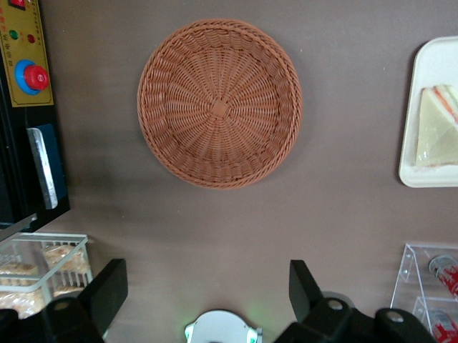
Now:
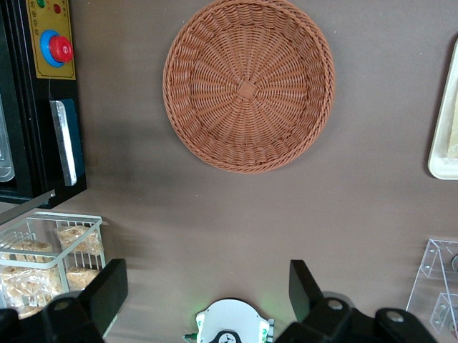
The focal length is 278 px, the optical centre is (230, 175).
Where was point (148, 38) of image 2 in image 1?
[122, 62]
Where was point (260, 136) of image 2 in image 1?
[235, 152]
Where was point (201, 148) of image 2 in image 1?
[178, 166]
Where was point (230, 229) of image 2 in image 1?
[213, 242]
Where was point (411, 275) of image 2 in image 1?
[391, 280]
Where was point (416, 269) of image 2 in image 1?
[395, 273]
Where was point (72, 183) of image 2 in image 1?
[53, 206]
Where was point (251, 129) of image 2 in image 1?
[226, 146]
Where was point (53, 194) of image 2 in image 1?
[34, 218]
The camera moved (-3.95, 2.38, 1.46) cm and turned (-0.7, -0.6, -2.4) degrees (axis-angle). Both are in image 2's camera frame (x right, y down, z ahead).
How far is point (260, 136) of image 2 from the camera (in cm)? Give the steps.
Same point in image 1: (235, 152)
Lens distortion: small
With the camera's turn undone = (235, 152) rotated by (0.7, 0.6, 2.4) degrees = (239, 149)
Parallax in x = 239 - 260 = -21 px
Pixels from centre = 239 - 230 = 9 px
Depth = (focal length × move right - pixels from centre × move ahead) / parallax = (278 × (-3.95) - 9 × 1.46) / (-21) = (-1098.1 - 13.14) / (-21) = -1111.24 / (-21) = 52.9 cm
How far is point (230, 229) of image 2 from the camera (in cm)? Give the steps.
Same point in image 1: (213, 242)
Lens distortion: small
With the camera's turn undone = (213, 242) rotated by (0.7, 0.6, 2.4) degrees = (213, 238)
Parallax in x = 213 - 230 = -17 px
Pixels from centre = 213 - 230 = -17 px
Depth = (focal length × move right - pixels from centre × move ahead) / parallax = (278 × (-3.95) - (-17) × 1.46) / (-17) = (-1098.1 - (-24.82)) / (-17) = -1073.28 / (-17) = 63.1 cm
